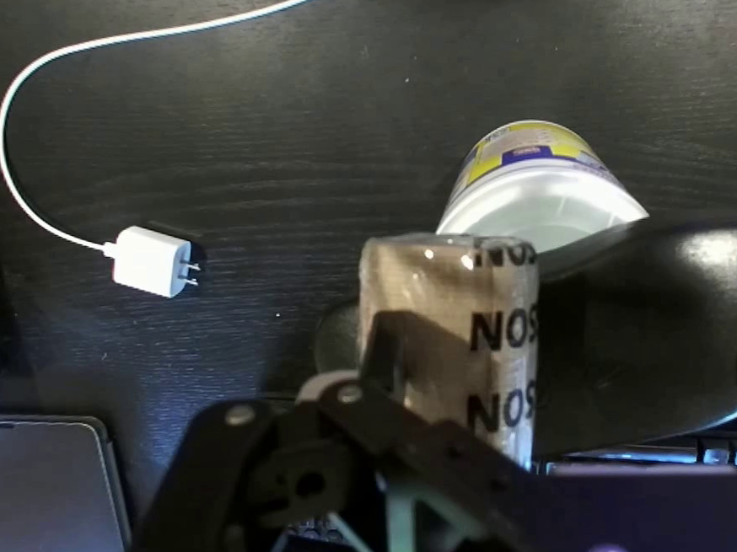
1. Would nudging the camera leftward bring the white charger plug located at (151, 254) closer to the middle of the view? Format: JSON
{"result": "yes"}
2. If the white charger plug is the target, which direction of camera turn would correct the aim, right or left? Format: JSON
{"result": "left"}
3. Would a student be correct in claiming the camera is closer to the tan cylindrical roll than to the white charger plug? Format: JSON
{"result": "yes"}
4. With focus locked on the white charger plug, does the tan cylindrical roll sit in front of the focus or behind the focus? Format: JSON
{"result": "in front of the focus"}
